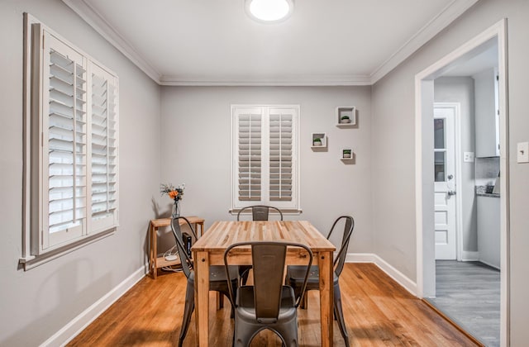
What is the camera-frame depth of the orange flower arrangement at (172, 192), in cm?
357.4
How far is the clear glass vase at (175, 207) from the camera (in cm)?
367.5
